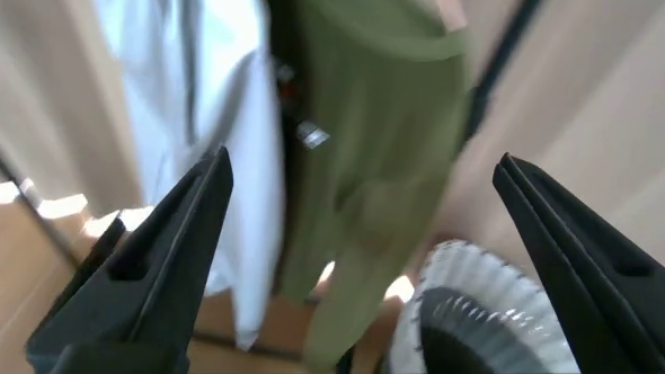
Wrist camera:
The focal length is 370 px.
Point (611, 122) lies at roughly 24.0in from the camera.
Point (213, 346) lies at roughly 35.1in from the camera.
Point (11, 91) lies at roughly 29.7in from the camera.
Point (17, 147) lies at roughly 33.8in from the camera.
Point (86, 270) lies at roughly 37.9in from the camera.
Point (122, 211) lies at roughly 42.2in from the camera.
